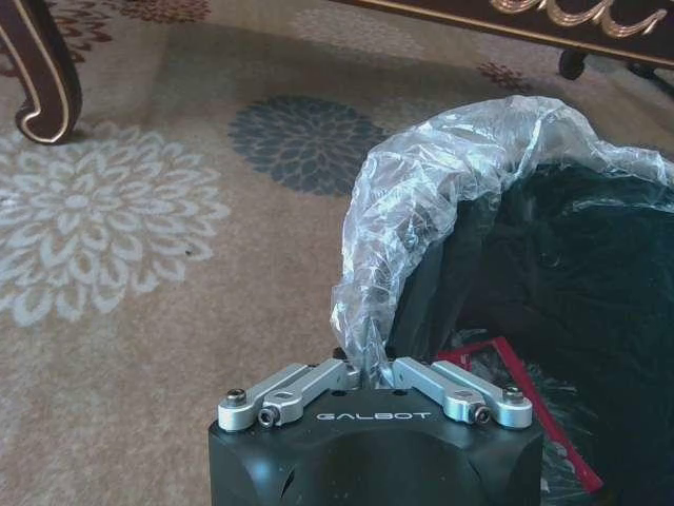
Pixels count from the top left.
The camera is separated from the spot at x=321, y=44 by 126.0 centimetres.
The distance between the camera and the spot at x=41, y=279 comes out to 54.3 centimetres.
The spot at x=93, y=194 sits 66.0 centimetres from the camera.
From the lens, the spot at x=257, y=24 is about 125.2 centimetres away.
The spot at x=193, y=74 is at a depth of 97.5 centimetres.
